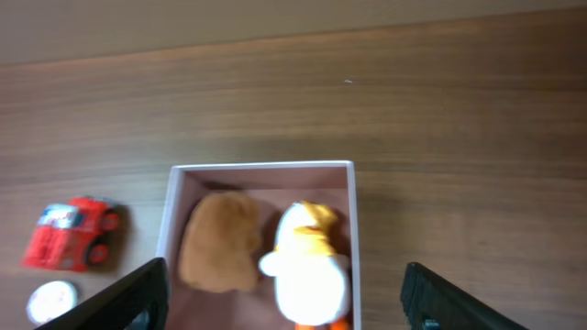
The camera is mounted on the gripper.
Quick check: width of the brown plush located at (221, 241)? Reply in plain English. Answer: Roughly 80 millimeters.
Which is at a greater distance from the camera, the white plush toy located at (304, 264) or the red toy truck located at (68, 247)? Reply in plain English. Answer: The red toy truck.
